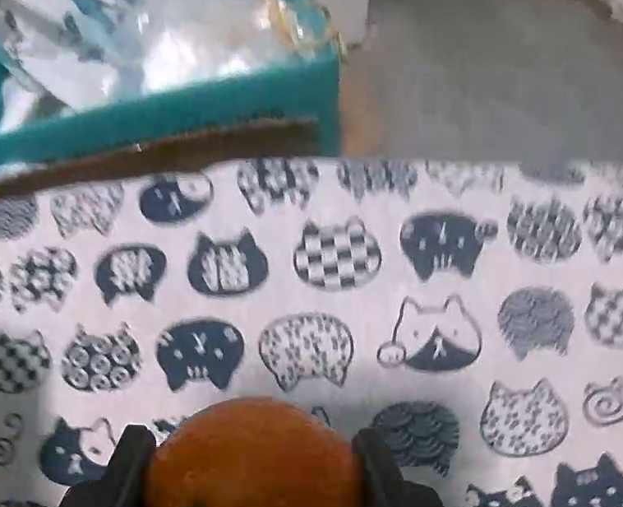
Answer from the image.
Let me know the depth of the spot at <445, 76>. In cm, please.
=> 101.3
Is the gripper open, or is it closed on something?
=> The gripper is closed around a round orange object.
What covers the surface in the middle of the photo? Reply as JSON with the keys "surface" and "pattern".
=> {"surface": "white cloth", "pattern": "dark blue cats"}
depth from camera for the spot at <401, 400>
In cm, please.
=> 21.4
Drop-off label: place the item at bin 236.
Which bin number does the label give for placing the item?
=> The label gives bin 236.
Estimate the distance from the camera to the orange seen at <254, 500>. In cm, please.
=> 8.2
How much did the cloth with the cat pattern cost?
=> I can't tell what the cloth cost from the photo.
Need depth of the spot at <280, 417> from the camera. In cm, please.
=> 9.5
